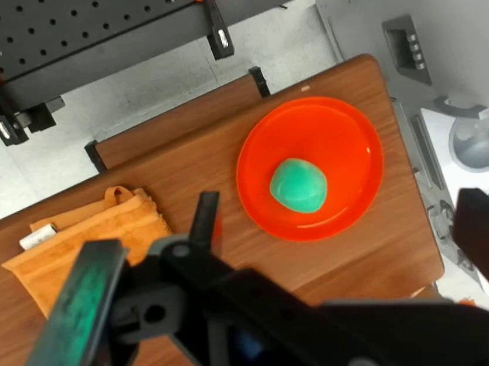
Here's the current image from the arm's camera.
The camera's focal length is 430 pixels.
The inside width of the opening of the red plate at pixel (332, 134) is 6.8 inches.
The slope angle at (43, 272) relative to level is 5 deg.
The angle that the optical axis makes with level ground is 69 deg.
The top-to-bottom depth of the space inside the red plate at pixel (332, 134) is 0.5 inches.
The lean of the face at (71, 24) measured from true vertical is 89 deg.
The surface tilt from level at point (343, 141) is 4 deg.
